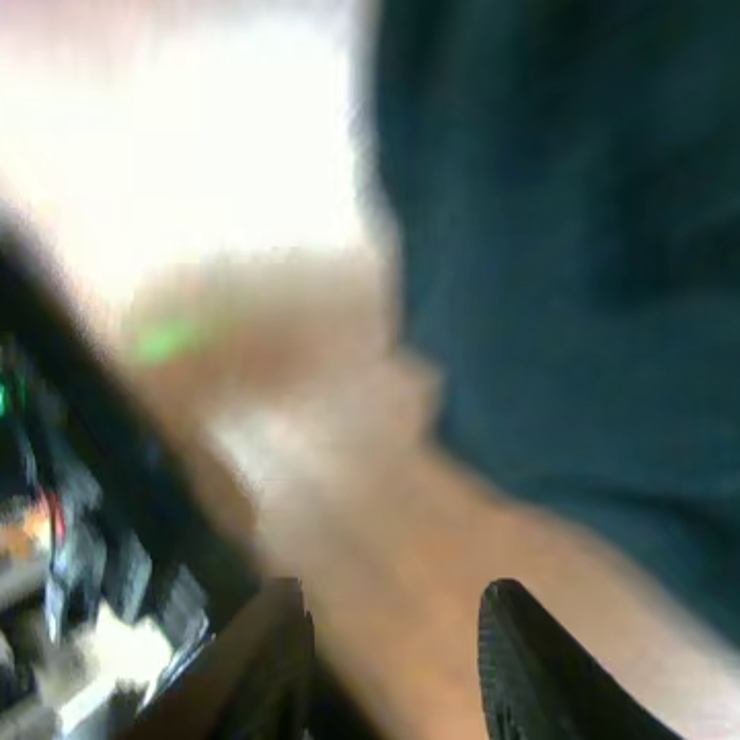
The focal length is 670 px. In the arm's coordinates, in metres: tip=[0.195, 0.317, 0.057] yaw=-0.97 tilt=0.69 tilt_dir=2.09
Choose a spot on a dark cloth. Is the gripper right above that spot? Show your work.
Dark cloth: at (718, 188)
Spot straight below the gripper: (586, 445)
Error right in the picture ≈ 0.017 m
Error up in the picture ≈ 0.055 m
Picture right, in the arm's axes = (cos(yaw), sin(yaw)) = (cos(-0.97), sin(-0.97)) = (0.565, -0.825)
Picture up, in the arm's axes = (-sin(yaw), cos(yaw)) = (0.825, 0.565)
Move = error right × picture right + error up × picture up = 0.017 × (0.565, -0.825) + 0.055 × (0.825, 0.565) = (0.055, 0.017) m
Goal = tip + move = (0.195, 0.317) + (0.055, 0.017) = (0.250, 0.334) m
Distance to move = √(0.055² + 0.017²) = 0.058 m
Lined up (within 0.02 m)? 0.058 ≥ 0.02, so no
